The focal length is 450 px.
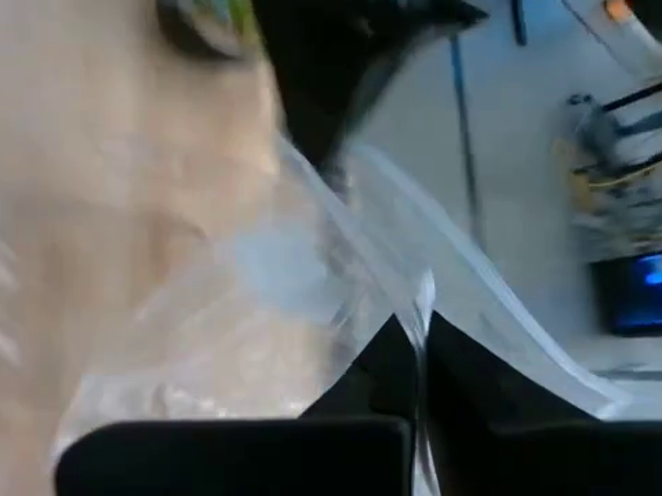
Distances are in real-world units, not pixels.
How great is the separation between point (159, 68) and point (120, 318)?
21.4 cm

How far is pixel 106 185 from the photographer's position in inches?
13.92

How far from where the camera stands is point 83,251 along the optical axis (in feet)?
1.10

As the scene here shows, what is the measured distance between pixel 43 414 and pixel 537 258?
96.25 inches

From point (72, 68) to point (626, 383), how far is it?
3.29 m

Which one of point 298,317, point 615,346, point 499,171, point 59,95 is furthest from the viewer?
point 615,346

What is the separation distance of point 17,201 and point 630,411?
3285mm

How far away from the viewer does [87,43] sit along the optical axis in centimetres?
36.7

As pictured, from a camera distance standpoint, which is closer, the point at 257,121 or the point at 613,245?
the point at 257,121

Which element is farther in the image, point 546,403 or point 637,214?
point 637,214

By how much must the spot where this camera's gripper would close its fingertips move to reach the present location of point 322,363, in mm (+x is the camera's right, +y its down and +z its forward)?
(-30, 93, 328)

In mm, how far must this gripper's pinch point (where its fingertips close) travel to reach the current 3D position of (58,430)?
297

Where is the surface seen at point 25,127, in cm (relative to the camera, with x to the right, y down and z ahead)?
(-21.0, -8.3, 33.0)

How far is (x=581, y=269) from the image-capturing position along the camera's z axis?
2.67 metres

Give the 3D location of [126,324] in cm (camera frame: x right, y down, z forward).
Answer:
(-14.8, 5.6, 34.1)

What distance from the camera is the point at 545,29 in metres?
3.03

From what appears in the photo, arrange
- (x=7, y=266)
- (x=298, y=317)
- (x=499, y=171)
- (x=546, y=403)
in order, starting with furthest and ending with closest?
(x=499, y=171) > (x=298, y=317) > (x=7, y=266) > (x=546, y=403)

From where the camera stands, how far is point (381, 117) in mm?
1814

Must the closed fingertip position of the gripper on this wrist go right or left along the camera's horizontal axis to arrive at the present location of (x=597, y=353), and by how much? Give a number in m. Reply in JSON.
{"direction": "right", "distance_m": 1.628}

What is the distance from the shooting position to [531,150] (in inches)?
101.34

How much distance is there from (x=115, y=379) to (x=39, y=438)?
0.05 m

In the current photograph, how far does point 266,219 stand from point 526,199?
7.570 feet

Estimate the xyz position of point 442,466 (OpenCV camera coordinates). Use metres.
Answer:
(0.020, 0.039, 0.078)

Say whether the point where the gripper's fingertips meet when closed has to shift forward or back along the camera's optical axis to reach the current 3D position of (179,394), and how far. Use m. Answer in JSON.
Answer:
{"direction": "forward", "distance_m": 0.246}

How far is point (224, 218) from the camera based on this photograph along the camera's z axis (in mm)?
406

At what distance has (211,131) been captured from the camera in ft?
1.36

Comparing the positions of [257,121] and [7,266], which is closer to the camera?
[7,266]
